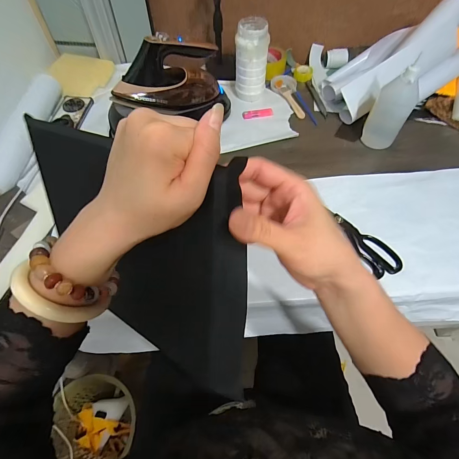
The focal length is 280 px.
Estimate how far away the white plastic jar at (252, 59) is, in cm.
70.4
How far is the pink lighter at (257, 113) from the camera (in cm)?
73.6
